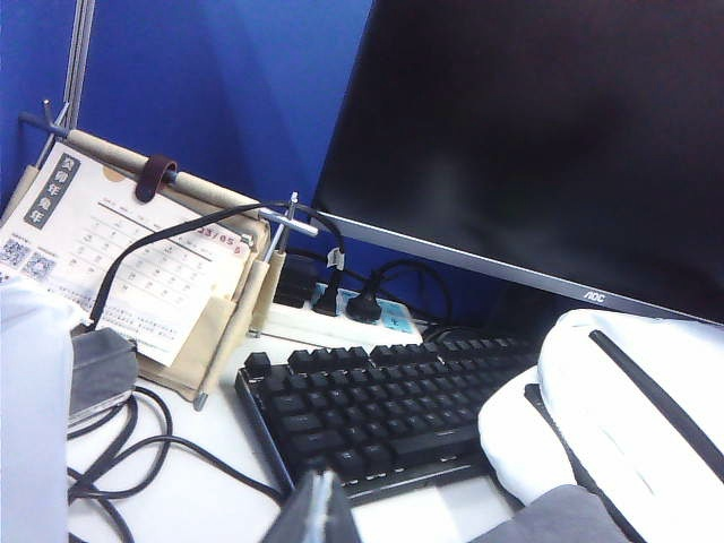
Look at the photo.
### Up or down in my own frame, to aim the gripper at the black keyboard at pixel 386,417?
Down.

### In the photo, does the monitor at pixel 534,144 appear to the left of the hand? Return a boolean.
False

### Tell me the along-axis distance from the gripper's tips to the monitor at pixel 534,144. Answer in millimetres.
386 millimetres.

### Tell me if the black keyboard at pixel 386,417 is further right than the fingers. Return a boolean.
True

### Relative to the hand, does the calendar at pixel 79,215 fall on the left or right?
Left.

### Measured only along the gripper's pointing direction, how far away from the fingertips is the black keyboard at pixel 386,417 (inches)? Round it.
9 inches.

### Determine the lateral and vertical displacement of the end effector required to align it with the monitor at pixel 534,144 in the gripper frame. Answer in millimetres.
148 millimetres to the right / 41 millimetres down.

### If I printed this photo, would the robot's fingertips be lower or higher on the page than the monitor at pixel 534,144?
Lower.

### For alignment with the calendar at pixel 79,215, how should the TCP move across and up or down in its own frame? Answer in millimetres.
217 millimetres to the left / 73 millimetres down.

